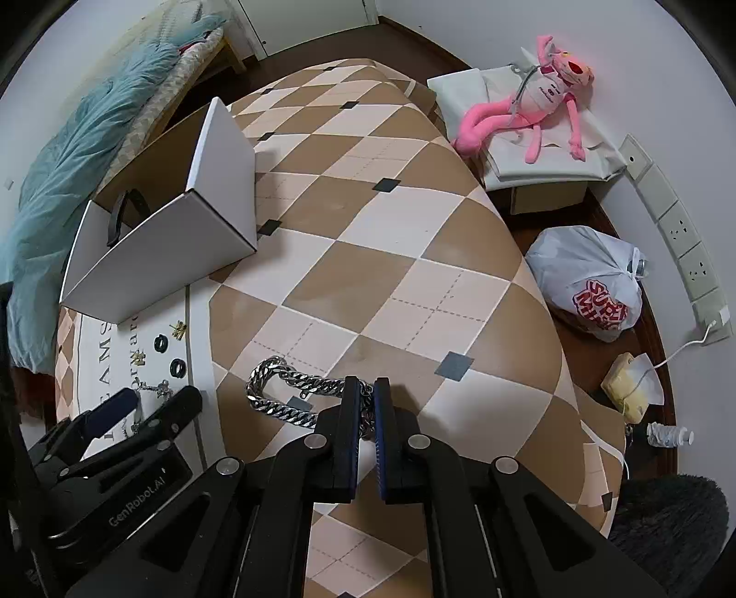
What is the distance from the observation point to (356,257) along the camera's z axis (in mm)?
159

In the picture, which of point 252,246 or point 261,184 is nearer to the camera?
point 252,246

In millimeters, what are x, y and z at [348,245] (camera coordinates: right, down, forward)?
(-10, -39, 162)

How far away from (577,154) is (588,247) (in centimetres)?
20.4

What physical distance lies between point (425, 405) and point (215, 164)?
177 millimetres

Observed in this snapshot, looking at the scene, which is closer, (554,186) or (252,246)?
(252,246)

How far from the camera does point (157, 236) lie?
0.127 metres

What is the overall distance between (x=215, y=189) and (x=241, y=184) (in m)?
0.045

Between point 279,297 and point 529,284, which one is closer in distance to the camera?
point 529,284

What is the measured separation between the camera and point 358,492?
0.120m

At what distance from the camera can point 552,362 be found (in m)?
0.115

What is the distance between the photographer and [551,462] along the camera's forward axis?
0.322 ft

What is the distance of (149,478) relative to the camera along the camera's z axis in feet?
0.242

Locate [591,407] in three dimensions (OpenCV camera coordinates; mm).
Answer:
(172, 73, 156)

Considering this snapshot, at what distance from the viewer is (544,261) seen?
1.593ft

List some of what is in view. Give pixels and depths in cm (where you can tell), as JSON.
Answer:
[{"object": "thick silver chain bracelet", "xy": [280, 391]}, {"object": "plastic bag", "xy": [593, 285], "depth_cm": 37.7}, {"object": "pink plush toy", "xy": [538, 106], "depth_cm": 41.4}]

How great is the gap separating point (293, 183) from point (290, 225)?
0.040m

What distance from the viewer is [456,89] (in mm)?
525
